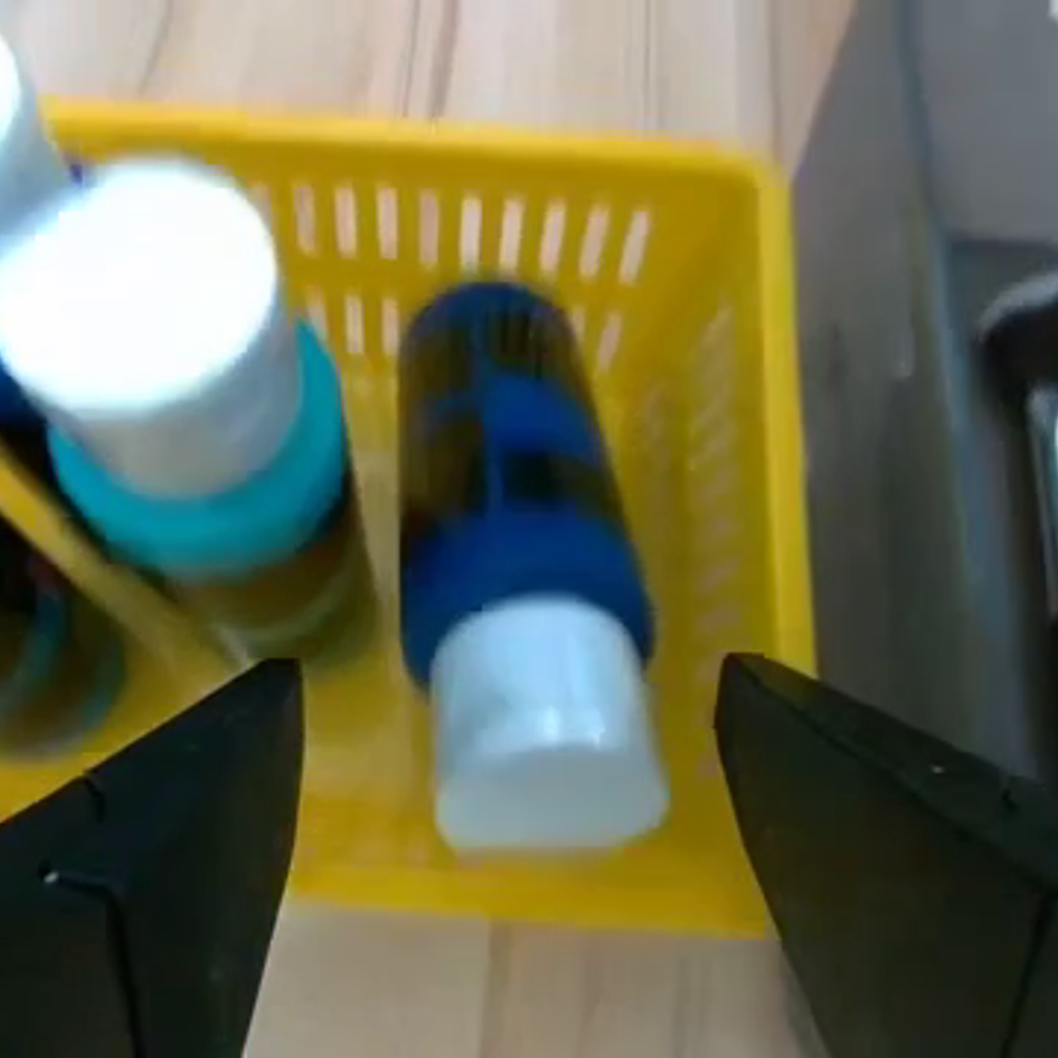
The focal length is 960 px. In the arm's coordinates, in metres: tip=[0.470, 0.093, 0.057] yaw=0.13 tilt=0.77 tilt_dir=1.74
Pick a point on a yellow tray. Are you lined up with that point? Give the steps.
Yellow tray: pixel (730, 442)
Spot straight below the gripper: (528, 704)
Offset right in the image ≈ 0.033 m
Offset up in the image ≈ 0.044 m
Image right, in the arm's axes = (cos(yaw), sin(yaw)) = (cos(0.13), sin(0.13)) = (0.992, 0.130)
Image up, in the arm's axes = (-sin(yaw), cos(yaw)) = (-0.130, 0.992)
Move = offset right * image right + offset up * image up = 0.033 * (0.992, 0.130) + 0.044 * (-0.130, 0.992) = (0.027, 0.048) m
Goal = tip + move = (0.470, 0.093) + (0.027, 0.048) = (0.497, 0.141) m
Distance to move = sqrt(0.027^2 + 0.048^2) = 0.055 m
Lined up (within 0.02 m)? 0.055 >= 0.02, so no
